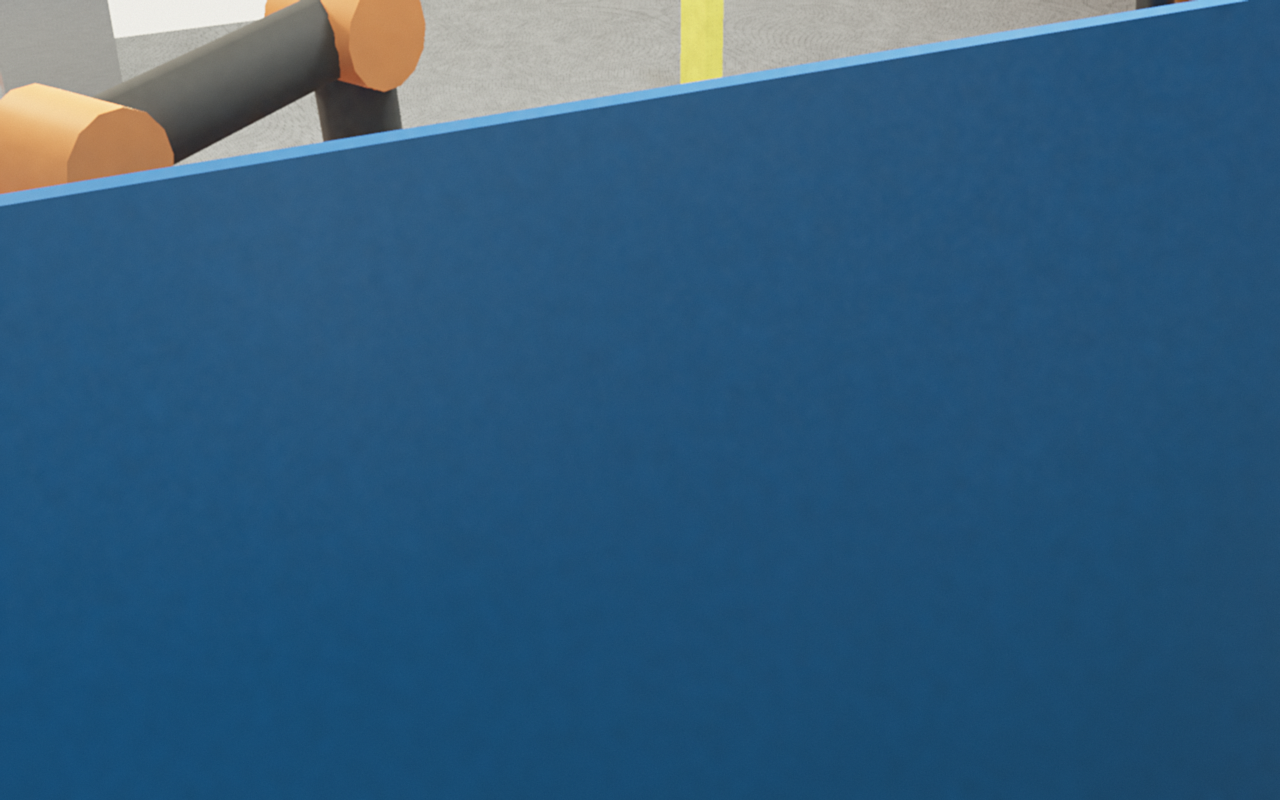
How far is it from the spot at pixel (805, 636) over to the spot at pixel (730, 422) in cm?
26 cm
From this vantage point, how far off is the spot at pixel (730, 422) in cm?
123 cm
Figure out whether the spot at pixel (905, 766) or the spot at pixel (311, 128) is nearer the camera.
The spot at pixel (905, 766)
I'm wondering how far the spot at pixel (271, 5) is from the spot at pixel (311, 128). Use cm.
357 cm
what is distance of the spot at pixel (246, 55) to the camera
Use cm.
127 cm
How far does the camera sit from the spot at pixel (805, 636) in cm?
138 cm
